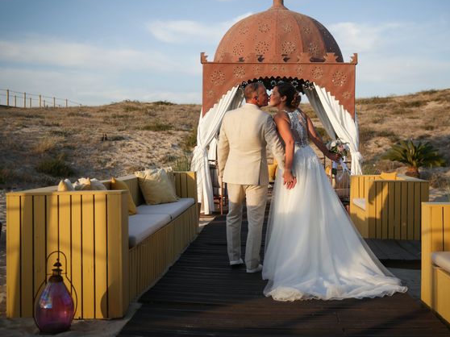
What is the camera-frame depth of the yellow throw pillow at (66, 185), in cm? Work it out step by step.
Opposite edges: (57, 187), (74, 187)
True size across the view ≈ 11.8 cm
Apparent size = 74 - 57 = 17 px
Focal length ≈ 480 px
Depth = focal length · true size / apparent size = 480 · 11.8 / 17 = 333.2 cm
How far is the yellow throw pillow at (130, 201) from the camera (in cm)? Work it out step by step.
Opposite edges: (112, 177), (135, 213)
True size across the view ≈ 42.6 cm
Apparent size = √((135 - 112)² + (213 - 177)²) = 43 px
Depth = focal length · true size / apparent size = 480 · 42.6 / 43 = 475.5 cm
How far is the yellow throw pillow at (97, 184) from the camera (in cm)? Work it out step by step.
Opposite edges: (91, 187), (106, 187)
True size across the view ≈ 12.2 cm
Apparent size = 106 - 91 = 15 px
Depth = focal length · true size / apparent size = 480 · 12.2 / 15 = 390.4 cm
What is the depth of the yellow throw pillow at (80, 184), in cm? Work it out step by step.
Opposite edges: (73, 184), (90, 184)
True size across the view ≈ 13.0 cm
Apparent size = 90 - 73 = 17 px
Depth = focal length · true size / apparent size = 480 · 13.0 / 17 = 367.1 cm
